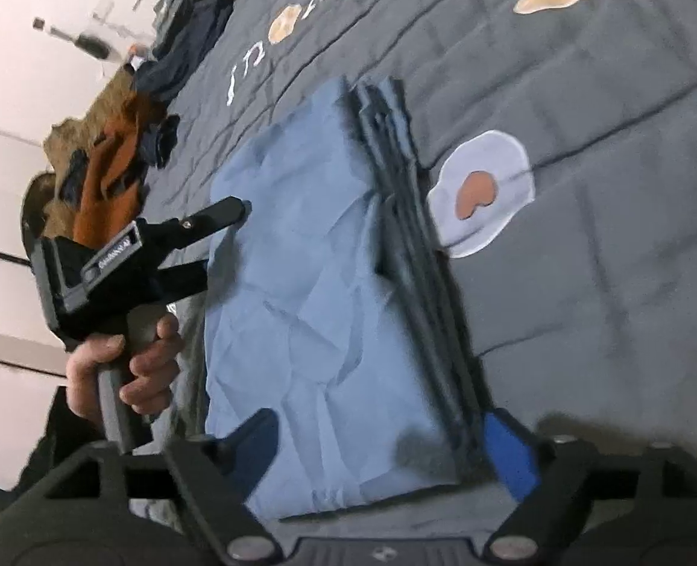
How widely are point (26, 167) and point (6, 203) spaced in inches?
11.10

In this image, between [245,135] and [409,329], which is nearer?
[409,329]

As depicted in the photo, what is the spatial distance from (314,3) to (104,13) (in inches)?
69.23

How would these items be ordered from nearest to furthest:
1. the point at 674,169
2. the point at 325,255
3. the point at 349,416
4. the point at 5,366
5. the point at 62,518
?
1. the point at 62,518
2. the point at 674,169
3. the point at 349,416
4. the point at 325,255
5. the point at 5,366

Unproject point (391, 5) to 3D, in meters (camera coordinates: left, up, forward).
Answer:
(-0.030, 0.230, 0.318)

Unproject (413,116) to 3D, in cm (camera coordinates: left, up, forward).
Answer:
(-3.9, 10.5, 26.4)

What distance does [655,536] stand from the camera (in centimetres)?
4.7

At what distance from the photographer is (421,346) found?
0.182 m

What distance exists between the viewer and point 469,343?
0.638ft

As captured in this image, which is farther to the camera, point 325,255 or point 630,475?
point 325,255

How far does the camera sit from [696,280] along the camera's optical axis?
0.124 meters

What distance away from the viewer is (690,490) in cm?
5.9

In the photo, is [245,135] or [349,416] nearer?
[349,416]

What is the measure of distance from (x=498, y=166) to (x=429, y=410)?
0.121 meters

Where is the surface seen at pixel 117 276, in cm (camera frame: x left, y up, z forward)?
(15.1, 0.6, 26.5)

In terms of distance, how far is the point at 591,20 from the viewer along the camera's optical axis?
0.177m

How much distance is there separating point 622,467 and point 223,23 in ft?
2.786

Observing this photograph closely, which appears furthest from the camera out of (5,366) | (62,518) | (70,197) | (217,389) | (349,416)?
(5,366)

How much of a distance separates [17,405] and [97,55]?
1.821 m

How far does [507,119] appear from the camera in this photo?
0.678 feet

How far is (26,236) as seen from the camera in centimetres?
105.6

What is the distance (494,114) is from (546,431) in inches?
6.24

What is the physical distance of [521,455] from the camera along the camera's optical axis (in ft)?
0.295
